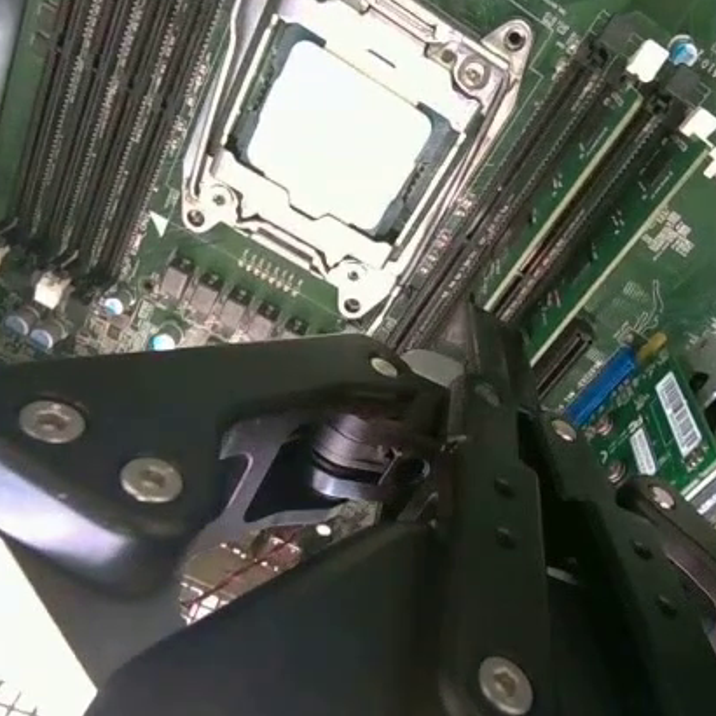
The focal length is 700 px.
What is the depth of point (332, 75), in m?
0.186
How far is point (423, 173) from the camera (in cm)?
20.0
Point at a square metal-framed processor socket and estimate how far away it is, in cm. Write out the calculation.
Location: (351, 114)
Edges: (205, 92), (467, 180)
Apparent size = √((467 - 205)² + (180 - 92)²) = 276 px
Physical size ≈ 7.8 cm
Depth = focal length × physical size / apparent size = 700 × 7.8 / 276 = 19.8 cm
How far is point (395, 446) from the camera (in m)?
0.116
